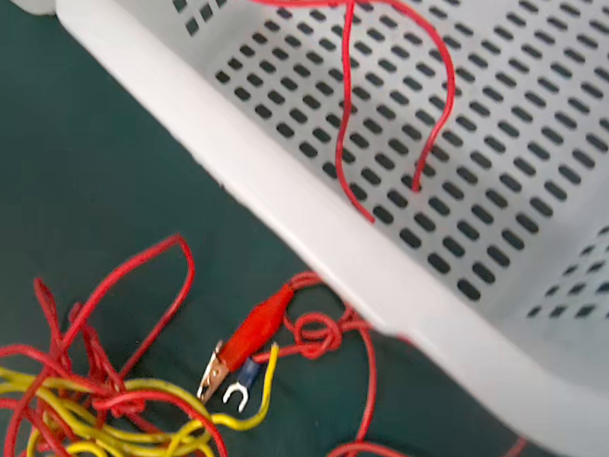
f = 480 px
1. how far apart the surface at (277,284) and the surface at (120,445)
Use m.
0.095
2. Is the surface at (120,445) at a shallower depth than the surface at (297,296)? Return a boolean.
true
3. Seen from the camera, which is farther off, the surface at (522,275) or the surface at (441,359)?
surface at (522,275)
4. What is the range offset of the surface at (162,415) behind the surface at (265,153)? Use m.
0.077
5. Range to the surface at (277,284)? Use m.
0.225
